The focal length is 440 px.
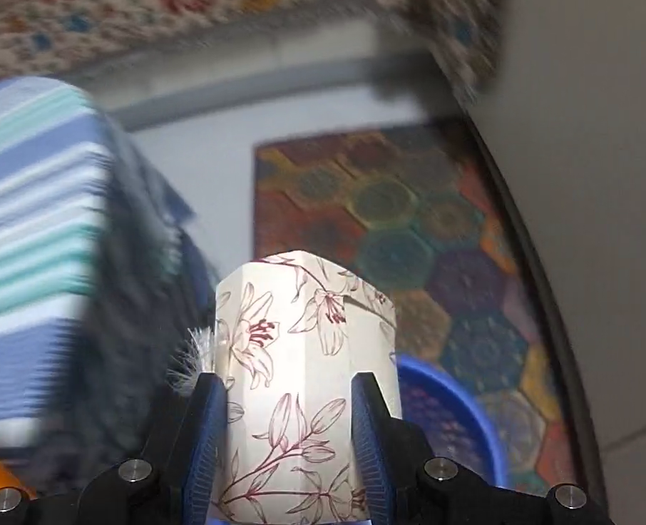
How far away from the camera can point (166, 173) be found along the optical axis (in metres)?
0.941

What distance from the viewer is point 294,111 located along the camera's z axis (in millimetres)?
1014

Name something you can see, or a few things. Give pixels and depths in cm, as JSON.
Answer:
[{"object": "hexagon-patterned rug", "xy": [430, 231], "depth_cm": 77.6}]

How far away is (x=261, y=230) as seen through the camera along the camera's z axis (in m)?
0.816

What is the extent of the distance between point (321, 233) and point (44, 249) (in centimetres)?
59.0

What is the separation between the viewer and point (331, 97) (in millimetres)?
1031

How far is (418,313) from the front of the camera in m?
0.690

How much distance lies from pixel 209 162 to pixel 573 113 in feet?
2.455

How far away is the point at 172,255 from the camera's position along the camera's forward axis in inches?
18.76

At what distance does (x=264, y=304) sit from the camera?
10.9cm

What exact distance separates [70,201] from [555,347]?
680 millimetres

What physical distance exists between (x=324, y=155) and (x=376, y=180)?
0.438ft

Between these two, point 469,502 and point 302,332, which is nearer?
point 469,502

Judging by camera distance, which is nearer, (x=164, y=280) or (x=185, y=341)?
(x=164, y=280)

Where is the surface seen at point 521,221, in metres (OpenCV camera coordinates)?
(0.335, -0.070, 0.685)

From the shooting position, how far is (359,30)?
0.876 meters

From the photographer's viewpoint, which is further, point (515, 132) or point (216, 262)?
point (216, 262)

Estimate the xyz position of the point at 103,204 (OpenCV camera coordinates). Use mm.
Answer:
(-142, -39, 258)
